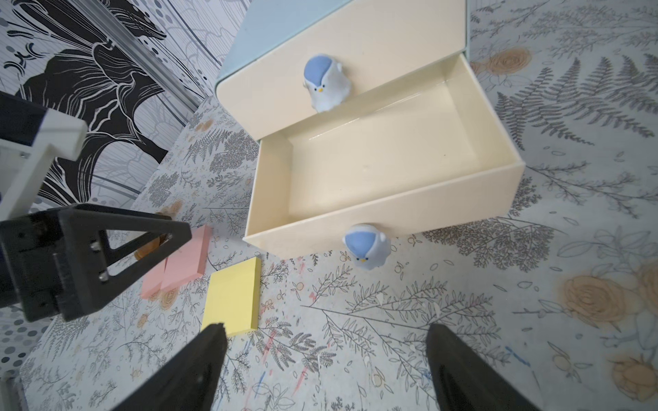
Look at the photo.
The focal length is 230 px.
- shift to point the gripper at the bottom drawer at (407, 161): 7 cm to the right, 3 cm up
- the bottom drawer forward separation from the fingertips along the approach axis: 12 cm
